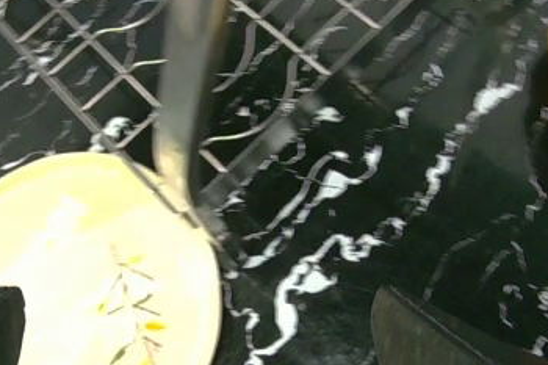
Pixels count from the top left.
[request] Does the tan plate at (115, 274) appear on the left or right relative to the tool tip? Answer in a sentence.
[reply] From the hand's current position, the tan plate at (115, 274) is to the left.
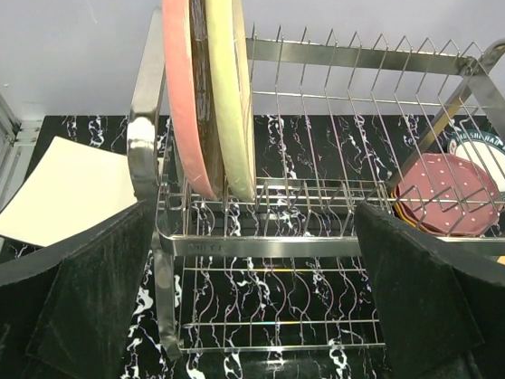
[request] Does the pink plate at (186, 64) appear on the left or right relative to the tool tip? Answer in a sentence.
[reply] From the hand's current position, the pink plate at (186, 64) is to the left.
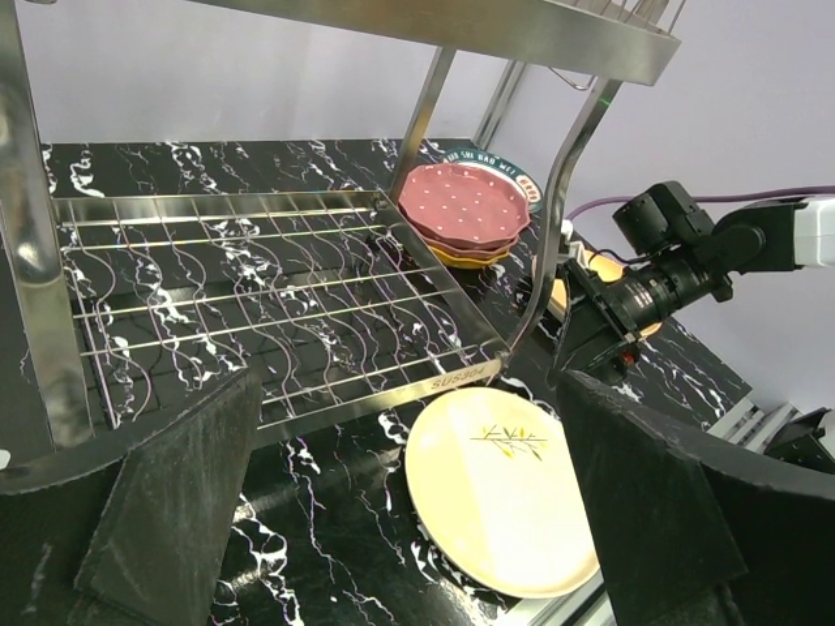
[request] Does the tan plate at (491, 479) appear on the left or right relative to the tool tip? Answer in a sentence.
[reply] From the hand's current position, the tan plate at (491, 479) is to the right.
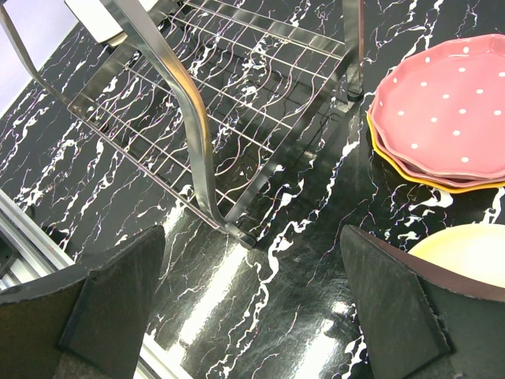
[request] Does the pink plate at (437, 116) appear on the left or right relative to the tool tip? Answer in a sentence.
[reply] From the hand's current position, the pink plate at (437, 116) is to the right.
